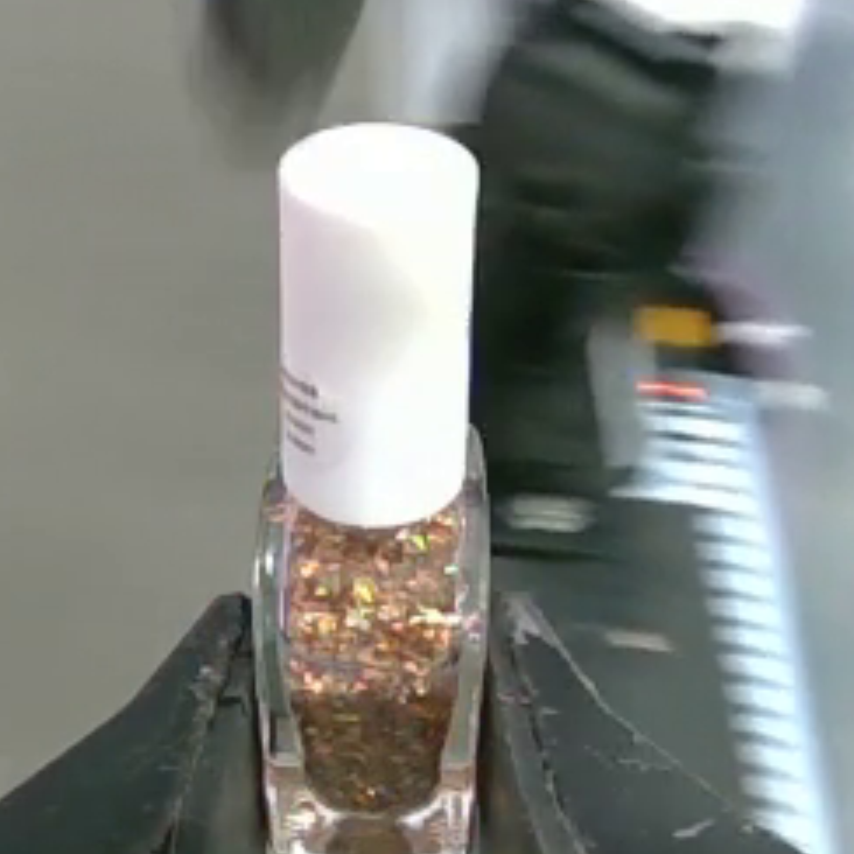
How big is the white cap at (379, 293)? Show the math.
Actual span ≈ 3.3 cm
Edges: (379, 124), (379, 526)
Span in the image = 526 − 124 = 402 px
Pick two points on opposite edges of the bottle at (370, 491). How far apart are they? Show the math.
Actual span ≈ 1.9 cm
Edges: (267, 491), (484, 491)
Span in the image = 484 − 267 = 217 px
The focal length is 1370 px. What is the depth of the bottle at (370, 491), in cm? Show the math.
Distance from the camera = focal length × actual span / span in the image = 1370 × 1.9 / 217 = 12.0 cm
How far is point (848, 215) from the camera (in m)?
0.599
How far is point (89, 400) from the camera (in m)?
0.457
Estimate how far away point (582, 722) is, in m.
0.106
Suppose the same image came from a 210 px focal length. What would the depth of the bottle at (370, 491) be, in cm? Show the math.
Distance from the camera = focal length × actual span / span in the image = 210 × 1.9 / 217 = 1.8 cm
